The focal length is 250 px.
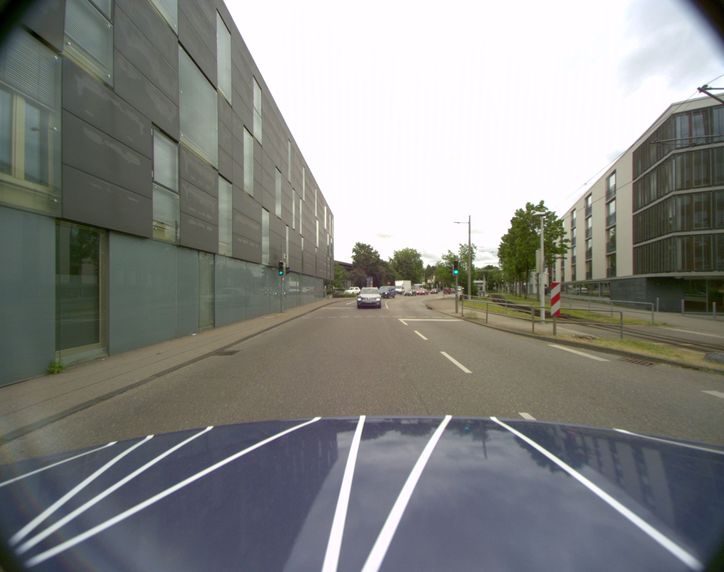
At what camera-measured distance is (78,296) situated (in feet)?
17.8

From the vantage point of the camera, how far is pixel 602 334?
8842 millimetres

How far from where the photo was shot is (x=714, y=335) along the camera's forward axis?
863 centimetres

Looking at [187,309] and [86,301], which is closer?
[86,301]

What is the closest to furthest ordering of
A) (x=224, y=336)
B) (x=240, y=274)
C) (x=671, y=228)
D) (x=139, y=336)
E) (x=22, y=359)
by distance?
(x=22, y=359) → (x=139, y=336) → (x=224, y=336) → (x=240, y=274) → (x=671, y=228)

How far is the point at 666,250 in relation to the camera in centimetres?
1759

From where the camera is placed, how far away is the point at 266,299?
14698mm

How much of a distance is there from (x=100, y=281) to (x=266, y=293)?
29.2 feet

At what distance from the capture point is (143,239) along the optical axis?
6650 millimetres

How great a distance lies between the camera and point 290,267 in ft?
60.8

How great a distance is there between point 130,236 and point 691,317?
24351 millimetres

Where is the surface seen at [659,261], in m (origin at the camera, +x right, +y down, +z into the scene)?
(21.23, -1.94, 18.26)

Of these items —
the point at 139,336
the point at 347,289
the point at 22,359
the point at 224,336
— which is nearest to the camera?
the point at 22,359

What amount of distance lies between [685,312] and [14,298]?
28.8m

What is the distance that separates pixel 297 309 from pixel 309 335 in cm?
1042

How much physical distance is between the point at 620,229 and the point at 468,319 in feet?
77.1

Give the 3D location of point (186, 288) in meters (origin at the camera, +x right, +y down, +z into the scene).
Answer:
(-5.86, -0.03, 8.43)

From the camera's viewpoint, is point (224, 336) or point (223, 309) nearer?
point (224, 336)

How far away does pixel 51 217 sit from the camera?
4814mm

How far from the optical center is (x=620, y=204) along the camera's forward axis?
934 inches

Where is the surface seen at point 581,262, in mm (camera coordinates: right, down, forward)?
(29509, -3555, 34450)

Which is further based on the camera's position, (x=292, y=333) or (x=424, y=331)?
(x=292, y=333)

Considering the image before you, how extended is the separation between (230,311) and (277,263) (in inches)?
227
